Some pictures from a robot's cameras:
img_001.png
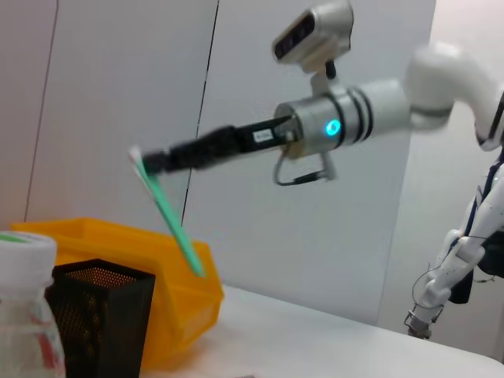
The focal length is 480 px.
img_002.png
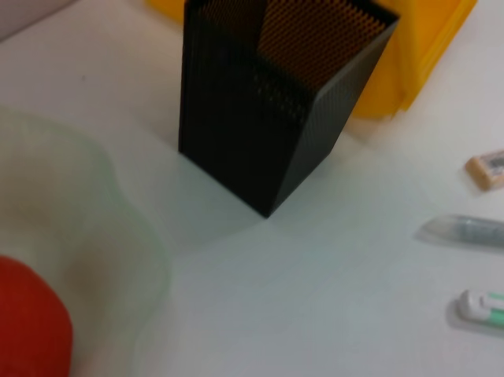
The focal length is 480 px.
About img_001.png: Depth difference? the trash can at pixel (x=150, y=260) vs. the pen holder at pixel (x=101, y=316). 8.9 cm.
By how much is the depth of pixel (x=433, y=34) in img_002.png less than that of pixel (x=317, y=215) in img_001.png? 57.7 cm.
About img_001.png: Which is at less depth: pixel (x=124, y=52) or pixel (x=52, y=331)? Pixel (x=52, y=331).
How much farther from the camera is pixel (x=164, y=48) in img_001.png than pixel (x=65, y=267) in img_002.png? 56.2 cm.
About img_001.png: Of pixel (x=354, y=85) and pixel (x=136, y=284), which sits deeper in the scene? Pixel (x=354, y=85).
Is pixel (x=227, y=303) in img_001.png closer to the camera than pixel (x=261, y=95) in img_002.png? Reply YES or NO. NO.
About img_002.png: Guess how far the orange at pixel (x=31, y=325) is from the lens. 18.6 cm.
